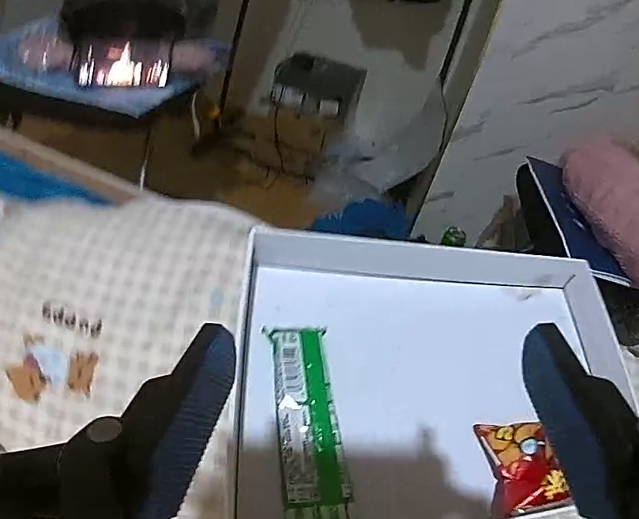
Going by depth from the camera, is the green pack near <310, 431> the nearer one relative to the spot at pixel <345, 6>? yes
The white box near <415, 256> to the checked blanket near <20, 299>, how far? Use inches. Roughly 11.4 in.
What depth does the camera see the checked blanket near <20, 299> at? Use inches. 12.1 in or so.
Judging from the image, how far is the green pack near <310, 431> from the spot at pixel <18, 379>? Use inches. Close to 7.9 in.
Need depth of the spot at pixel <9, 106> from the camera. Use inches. 25.6 in or so.
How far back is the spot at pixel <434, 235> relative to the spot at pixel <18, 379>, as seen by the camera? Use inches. Depth difference is 42.5 in.
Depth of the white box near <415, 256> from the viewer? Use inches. The depth is 13.1 in.
